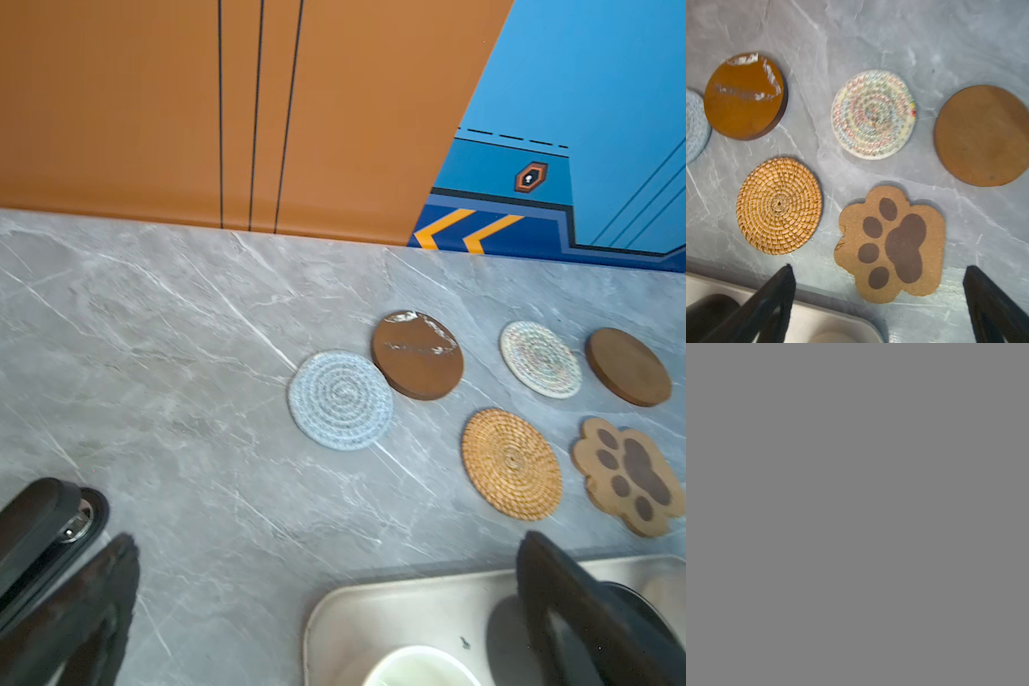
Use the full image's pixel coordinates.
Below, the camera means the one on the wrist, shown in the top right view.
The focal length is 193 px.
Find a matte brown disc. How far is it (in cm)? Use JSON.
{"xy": [985, 135], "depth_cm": 21.7}
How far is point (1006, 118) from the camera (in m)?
0.217
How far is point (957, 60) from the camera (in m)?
0.242
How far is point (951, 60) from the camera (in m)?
0.243
